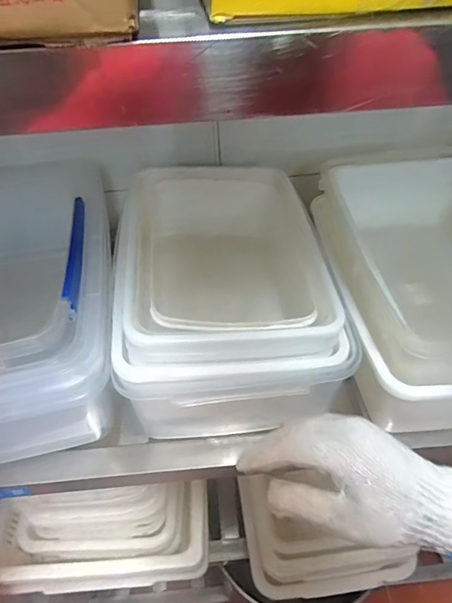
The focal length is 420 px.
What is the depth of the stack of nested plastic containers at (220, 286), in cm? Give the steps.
Edge pixels: (232, 167), (232, 435)
True size ≈ 35.4 cm
Apparent size = 435 - 167 = 268 px
Depth = focal length · true size / apparent size = 420 · 35.4 / 268 = 55.5 cm
